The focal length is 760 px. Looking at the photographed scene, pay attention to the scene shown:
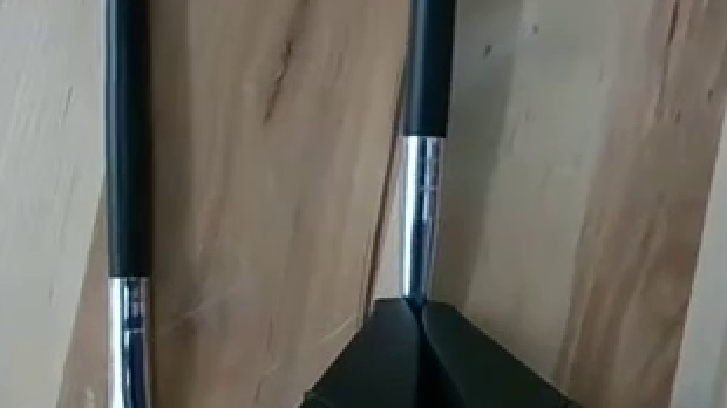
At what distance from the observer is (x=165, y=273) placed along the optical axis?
0.340 ft

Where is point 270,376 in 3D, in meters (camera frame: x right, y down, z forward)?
(-0.013, 0.023, 0.103)

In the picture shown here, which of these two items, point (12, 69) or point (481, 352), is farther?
point (12, 69)

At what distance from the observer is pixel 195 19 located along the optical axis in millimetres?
104

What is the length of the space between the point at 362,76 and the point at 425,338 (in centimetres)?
3.6

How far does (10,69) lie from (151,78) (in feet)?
0.07

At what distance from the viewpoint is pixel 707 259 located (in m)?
0.10

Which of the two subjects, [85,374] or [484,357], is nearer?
[484,357]

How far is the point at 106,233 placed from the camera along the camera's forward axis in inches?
4.07

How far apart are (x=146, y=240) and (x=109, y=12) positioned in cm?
3.1

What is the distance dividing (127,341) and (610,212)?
0.07 meters

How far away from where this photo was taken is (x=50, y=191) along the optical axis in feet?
0.35

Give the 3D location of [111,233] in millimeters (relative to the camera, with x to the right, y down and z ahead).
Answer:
(-34, 4, 101)

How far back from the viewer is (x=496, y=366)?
0.08 metres

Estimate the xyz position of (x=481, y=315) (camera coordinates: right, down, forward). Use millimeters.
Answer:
(15, 15, 99)

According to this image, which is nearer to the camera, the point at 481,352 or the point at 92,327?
the point at 481,352

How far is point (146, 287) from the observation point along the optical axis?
102mm

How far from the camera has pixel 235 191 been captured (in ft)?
0.34

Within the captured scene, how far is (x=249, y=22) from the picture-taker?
0.340ft

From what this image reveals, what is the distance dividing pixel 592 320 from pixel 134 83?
6.8 cm

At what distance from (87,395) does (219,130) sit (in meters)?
0.04
